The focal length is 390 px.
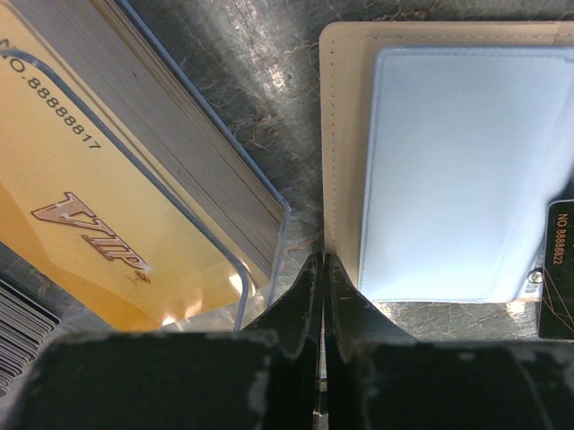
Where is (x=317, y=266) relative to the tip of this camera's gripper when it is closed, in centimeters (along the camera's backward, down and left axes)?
(1.7, -0.2, 0.4)

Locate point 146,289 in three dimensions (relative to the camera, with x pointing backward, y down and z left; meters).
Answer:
(-0.119, 0.022, 0.041)

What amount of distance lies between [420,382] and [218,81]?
0.105 metres

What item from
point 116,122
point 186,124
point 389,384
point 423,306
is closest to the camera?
point 389,384

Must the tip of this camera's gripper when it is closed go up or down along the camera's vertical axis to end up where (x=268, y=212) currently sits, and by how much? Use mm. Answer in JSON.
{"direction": "up", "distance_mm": 20}

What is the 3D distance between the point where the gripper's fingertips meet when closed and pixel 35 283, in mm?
133

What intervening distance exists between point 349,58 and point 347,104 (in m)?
0.013

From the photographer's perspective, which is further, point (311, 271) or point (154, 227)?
point (311, 271)

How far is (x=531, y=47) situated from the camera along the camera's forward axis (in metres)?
0.093

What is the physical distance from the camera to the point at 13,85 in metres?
0.085

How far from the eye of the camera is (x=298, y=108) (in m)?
0.117

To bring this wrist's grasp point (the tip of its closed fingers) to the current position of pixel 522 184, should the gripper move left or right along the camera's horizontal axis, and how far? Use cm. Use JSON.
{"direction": "right", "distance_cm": 5.9}

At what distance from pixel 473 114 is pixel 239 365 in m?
0.100

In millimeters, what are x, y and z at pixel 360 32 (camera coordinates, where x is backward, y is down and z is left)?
(-99, -47, -19)

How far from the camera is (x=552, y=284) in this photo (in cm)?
13.3

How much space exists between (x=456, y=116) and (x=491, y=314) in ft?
0.319

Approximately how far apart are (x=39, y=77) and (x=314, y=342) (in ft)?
0.249

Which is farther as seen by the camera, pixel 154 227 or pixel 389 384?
pixel 154 227

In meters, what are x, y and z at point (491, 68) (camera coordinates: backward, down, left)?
(-0.097, -0.039, -0.054)

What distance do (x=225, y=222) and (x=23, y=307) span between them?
145 millimetres

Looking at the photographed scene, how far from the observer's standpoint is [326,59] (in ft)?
0.345

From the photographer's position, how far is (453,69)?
0.323ft

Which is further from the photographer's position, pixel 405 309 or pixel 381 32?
pixel 405 309

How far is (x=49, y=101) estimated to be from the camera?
86 millimetres

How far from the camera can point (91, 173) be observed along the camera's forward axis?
0.096 meters

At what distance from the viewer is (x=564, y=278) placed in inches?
5.15

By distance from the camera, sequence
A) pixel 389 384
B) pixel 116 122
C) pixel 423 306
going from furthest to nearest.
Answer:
pixel 423 306 → pixel 116 122 → pixel 389 384
